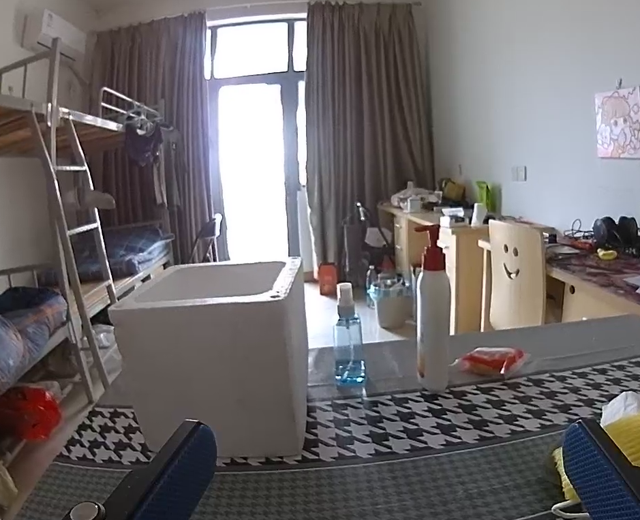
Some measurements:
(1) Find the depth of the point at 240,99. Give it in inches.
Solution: Approximately 149 in.
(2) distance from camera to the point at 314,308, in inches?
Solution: 126 in, roughly.
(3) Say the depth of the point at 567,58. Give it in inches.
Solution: Roughly 63 in.
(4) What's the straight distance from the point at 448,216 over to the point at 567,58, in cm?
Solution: Best guess: 102 cm.
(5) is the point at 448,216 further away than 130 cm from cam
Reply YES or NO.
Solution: YES
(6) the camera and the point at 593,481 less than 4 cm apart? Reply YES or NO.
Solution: NO
